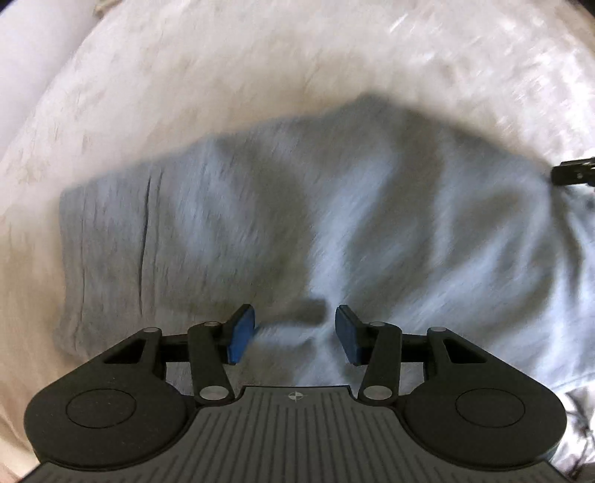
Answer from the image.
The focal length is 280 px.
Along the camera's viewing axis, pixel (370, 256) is 16.9 centimeters out.
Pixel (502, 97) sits 20.8 centimeters from the camera.
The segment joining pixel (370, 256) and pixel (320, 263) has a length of 3.2 centimeters.
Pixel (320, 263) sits 16.7 centimeters from the camera.
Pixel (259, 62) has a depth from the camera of 24.3 centimeters.
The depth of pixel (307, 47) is 24.3 centimeters.
